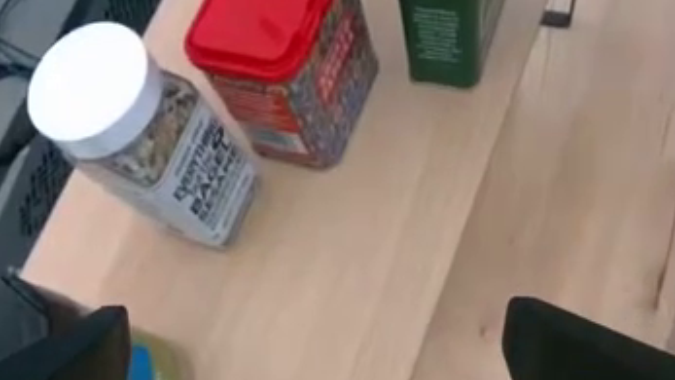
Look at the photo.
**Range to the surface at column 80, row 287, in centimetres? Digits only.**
29

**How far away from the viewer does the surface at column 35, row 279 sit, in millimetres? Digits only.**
297

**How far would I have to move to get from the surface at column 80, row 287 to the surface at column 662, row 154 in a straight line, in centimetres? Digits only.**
36

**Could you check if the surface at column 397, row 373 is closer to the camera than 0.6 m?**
yes

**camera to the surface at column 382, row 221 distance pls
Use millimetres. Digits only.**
277

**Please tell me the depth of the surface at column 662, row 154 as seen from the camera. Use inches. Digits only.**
17

